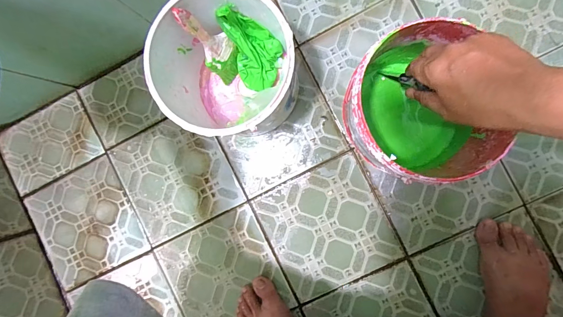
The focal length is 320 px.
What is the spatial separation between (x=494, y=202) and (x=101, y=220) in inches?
27.71

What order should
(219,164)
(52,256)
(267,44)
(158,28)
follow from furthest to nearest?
1. (52,256)
2. (219,164)
3. (267,44)
4. (158,28)

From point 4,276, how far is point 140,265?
0.700 ft

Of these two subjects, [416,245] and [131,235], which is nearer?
[416,245]

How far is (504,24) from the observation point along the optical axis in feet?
1.67

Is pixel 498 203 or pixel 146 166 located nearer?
pixel 498 203

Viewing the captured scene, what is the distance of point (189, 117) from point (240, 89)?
0.467 ft

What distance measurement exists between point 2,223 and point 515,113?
0.79m

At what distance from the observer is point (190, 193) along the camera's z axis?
0.59 meters

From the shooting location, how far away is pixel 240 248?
1.906 feet

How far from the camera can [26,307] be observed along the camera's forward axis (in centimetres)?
56.8

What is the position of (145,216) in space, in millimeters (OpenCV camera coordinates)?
(-253, 108, 600)

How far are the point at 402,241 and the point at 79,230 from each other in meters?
0.60

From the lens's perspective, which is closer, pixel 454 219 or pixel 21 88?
pixel 454 219

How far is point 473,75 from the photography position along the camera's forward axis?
0.28 meters

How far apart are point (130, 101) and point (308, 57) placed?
34.1 centimetres

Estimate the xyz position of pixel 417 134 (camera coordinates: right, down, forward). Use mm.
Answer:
(219, -39, 508)

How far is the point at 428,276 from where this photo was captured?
536 millimetres

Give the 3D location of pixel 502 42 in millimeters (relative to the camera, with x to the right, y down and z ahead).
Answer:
(200, -105, 281)

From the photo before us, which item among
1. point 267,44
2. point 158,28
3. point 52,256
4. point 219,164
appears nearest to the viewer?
point 158,28

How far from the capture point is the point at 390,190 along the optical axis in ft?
1.76

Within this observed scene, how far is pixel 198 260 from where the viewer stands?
23.35 inches

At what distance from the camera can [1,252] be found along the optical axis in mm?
566
